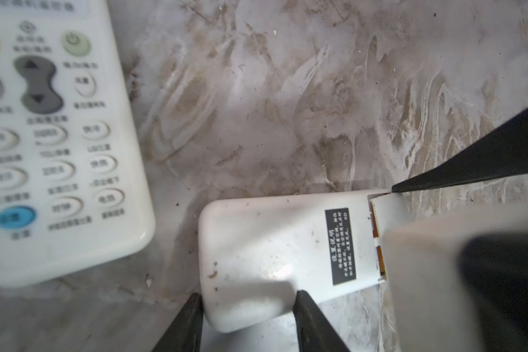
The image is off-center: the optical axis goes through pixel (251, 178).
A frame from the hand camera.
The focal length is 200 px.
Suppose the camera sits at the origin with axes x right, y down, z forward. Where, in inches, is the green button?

(-2.4, -2.0, 2.9)

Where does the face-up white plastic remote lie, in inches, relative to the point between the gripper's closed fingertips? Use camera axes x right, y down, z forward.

(-2.4, -1.7, -1.1)

